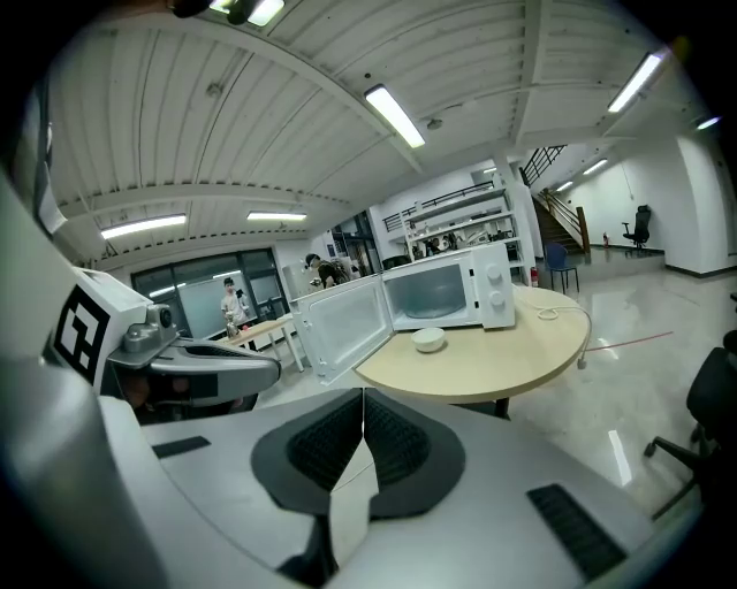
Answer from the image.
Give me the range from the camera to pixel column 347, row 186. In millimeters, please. 3178 millimeters
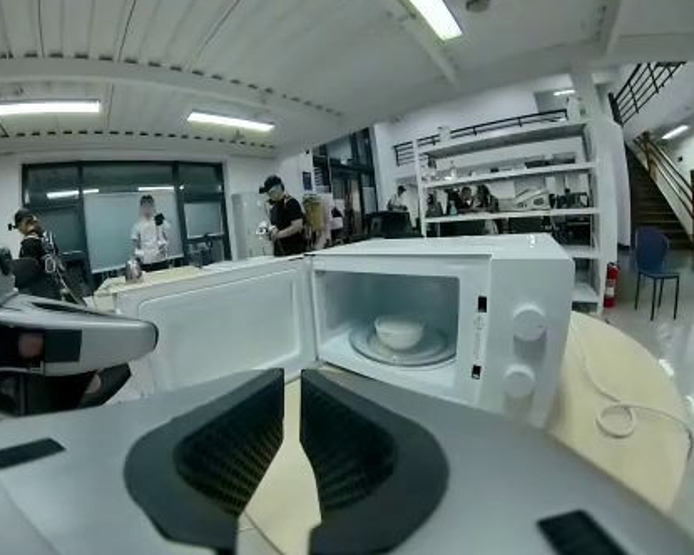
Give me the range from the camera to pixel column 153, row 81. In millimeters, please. 1538 millimeters
